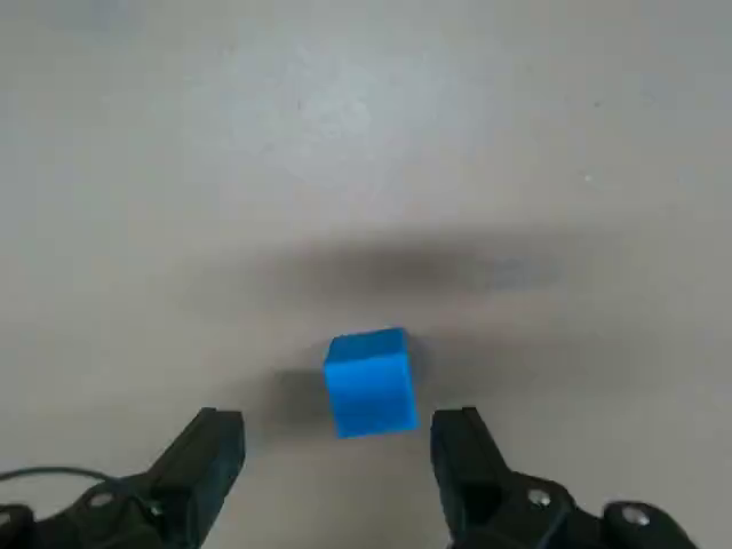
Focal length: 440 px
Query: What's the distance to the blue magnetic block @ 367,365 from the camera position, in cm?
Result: 17.7 centimetres.
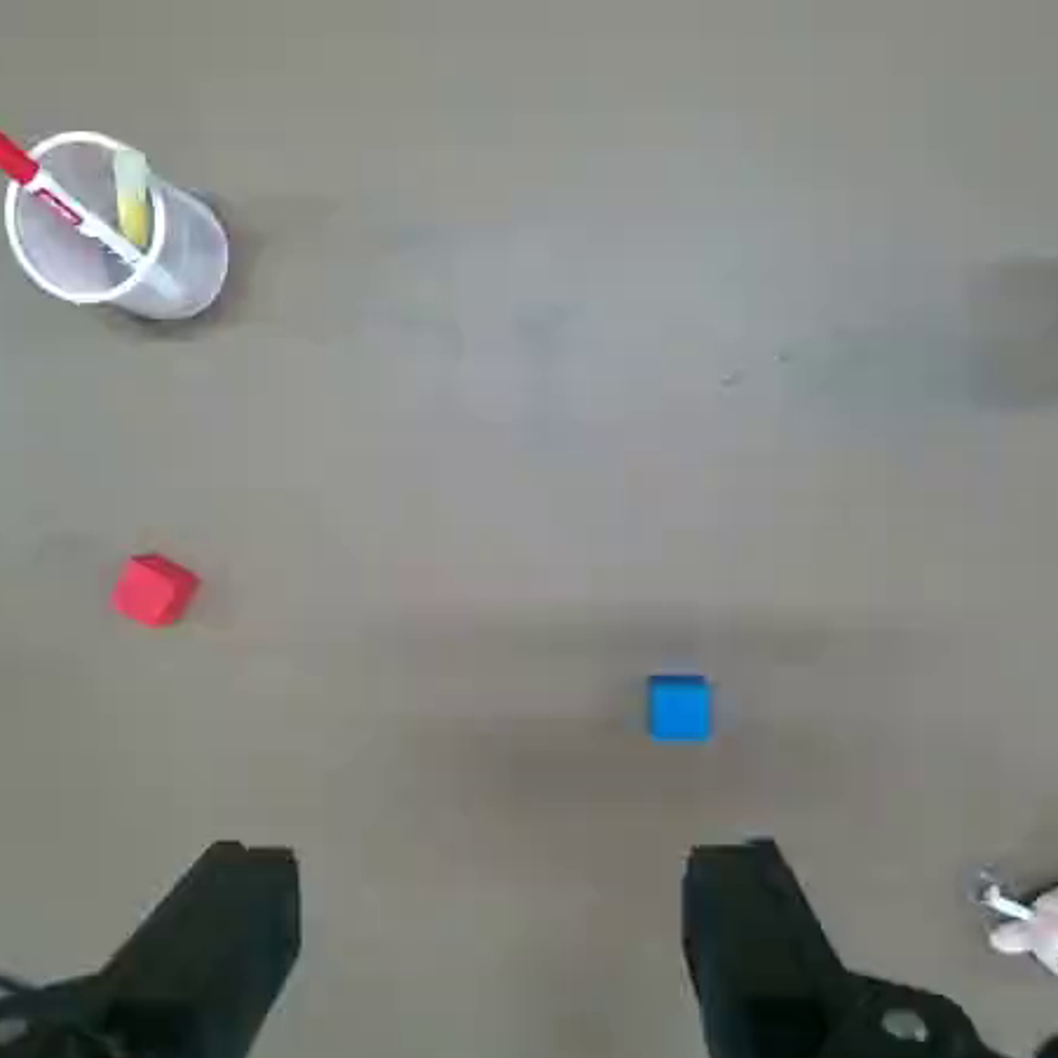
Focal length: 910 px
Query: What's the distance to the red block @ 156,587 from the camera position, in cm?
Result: 57.9 centimetres.
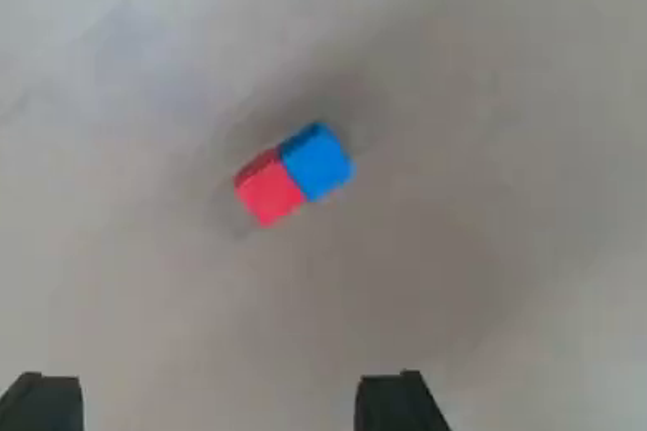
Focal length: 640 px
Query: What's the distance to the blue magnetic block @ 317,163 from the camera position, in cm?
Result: 41.3 centimetres.
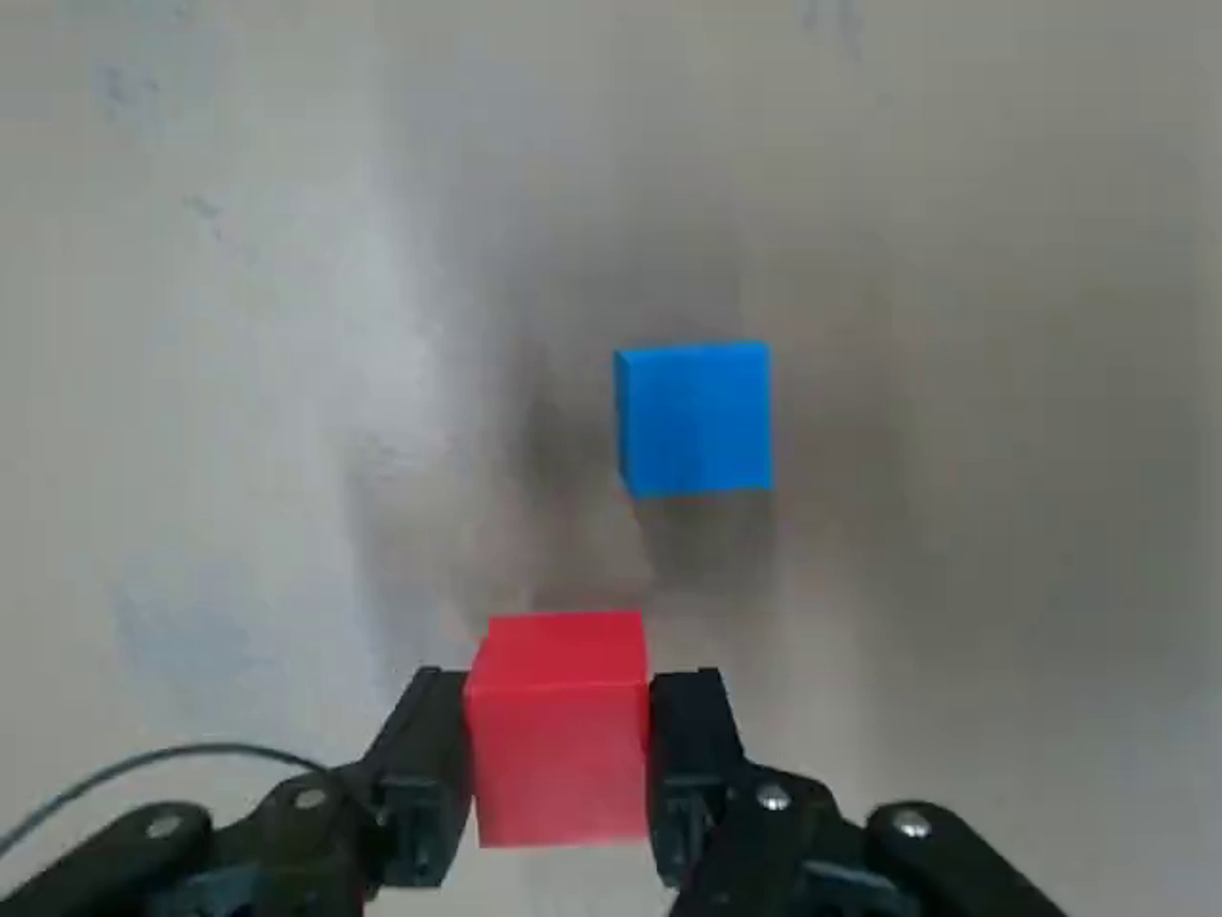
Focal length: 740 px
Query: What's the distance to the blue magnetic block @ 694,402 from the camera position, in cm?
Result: 17.9 centimetres.
